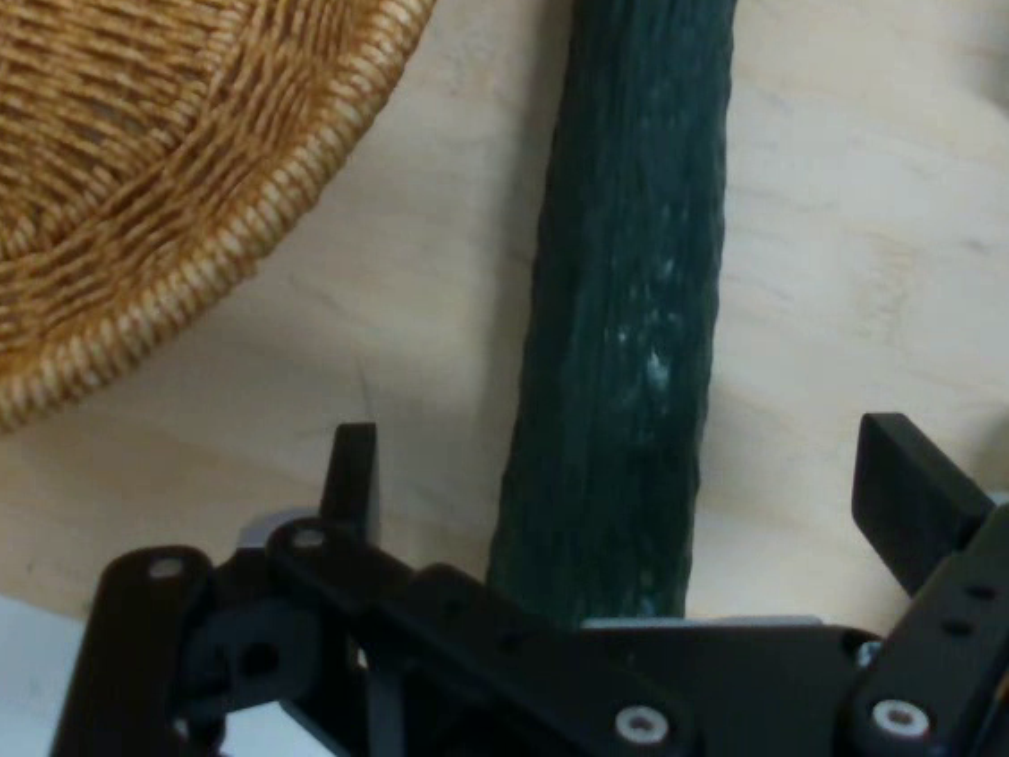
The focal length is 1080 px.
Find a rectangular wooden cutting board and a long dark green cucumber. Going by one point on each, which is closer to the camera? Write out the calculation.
Rectangular wooden cutting board: pixel (866, 203), depth ≈ 25.7 cm
Long dark green cucumber: pixel (632, 256), depth ≈ 21.9 cm
Comparison: 21.9 < 25.7
Answer: long dark green cucumber
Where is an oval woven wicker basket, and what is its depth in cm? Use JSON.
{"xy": [99, 167], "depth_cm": 24.4}
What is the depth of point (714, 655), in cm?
11.2
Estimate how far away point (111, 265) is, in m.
0.240
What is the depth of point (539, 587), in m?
0.212
